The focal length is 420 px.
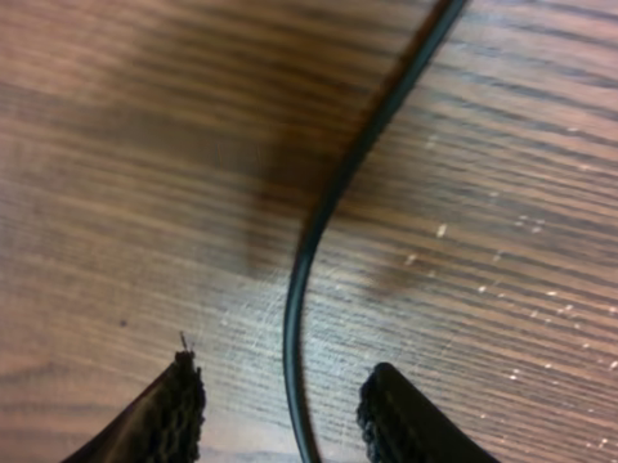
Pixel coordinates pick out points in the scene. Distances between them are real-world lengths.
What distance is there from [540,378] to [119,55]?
14.4 centimetres

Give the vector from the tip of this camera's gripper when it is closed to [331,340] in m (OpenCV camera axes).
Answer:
(0.010, -0.002, 0.030)

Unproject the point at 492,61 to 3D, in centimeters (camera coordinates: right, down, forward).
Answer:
(4.1, -3.8, 9.4)

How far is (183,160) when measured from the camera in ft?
0.364

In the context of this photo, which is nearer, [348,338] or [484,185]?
[484,185]

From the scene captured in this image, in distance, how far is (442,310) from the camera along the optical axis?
0.117 m

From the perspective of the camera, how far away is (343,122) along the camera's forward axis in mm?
103

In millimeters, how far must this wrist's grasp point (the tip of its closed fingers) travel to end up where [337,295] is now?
32

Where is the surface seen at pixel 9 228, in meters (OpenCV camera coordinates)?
(-0.093, -0.001, 0.125)

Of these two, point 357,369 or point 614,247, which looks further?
point 357,369

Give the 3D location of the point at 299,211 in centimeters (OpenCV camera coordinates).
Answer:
(-0.3, -0.5, 11.2)

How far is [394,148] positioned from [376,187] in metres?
0.011

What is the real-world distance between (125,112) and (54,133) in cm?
2.3

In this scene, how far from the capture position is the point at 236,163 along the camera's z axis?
0.109m

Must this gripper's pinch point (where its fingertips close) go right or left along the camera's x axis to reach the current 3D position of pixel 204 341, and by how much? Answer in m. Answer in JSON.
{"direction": "left", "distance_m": 0.029}

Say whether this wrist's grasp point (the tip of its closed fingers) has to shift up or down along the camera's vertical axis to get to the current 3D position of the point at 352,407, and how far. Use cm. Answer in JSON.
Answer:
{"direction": "down", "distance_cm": 2.1}

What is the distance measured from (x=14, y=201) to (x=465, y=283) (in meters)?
0.133

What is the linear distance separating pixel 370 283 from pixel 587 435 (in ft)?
0.265

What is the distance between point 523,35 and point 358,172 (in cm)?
4.6

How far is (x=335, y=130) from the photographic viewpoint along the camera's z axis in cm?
10.3

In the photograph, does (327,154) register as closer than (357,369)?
Yes

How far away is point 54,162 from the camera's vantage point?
11.6 centimetres

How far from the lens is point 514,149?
0.100 meters

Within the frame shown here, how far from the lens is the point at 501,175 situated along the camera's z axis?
10.3 centimetres

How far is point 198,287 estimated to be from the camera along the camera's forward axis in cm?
12.4
